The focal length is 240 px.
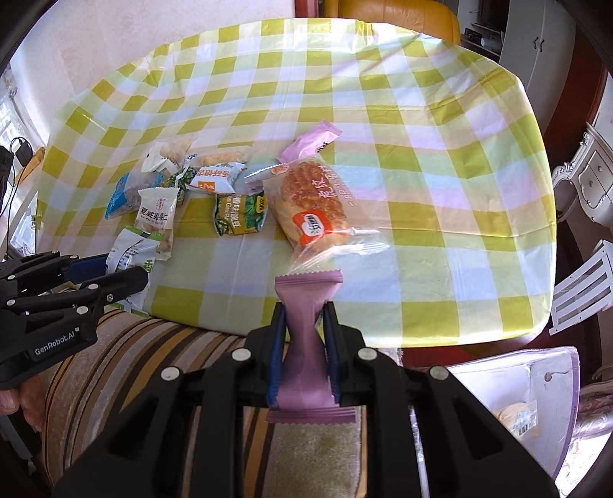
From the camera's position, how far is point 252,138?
0.312 m

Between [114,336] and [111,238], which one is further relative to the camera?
[111,238]

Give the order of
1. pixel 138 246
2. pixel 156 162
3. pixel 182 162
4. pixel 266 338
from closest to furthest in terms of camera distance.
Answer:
pixel 266 338
pixel 138 246
pixel 156 162
pixel 182 162

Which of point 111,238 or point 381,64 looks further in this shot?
point 381,64

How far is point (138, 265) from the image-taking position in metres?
0.139

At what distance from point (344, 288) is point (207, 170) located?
0.617 feet

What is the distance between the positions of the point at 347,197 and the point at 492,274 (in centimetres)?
17.3

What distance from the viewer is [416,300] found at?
0.597 ft

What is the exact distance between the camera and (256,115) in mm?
352

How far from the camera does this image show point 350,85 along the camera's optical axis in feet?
1.215

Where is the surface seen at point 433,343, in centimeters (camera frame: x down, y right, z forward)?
(7.8, 10.8, 16.8)

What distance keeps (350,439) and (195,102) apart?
0.596 meters

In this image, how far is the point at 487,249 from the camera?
0.202 m

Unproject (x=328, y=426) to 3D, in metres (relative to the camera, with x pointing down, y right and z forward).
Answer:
(0.102, 0.013, 0.110)

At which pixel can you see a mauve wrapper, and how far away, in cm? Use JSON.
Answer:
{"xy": [304, 360], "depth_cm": 9.3}

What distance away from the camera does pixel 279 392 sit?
8.8 cm

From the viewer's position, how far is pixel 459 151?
0.267 meters

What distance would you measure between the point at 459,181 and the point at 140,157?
1.680 ft

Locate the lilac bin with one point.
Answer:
[517,394]
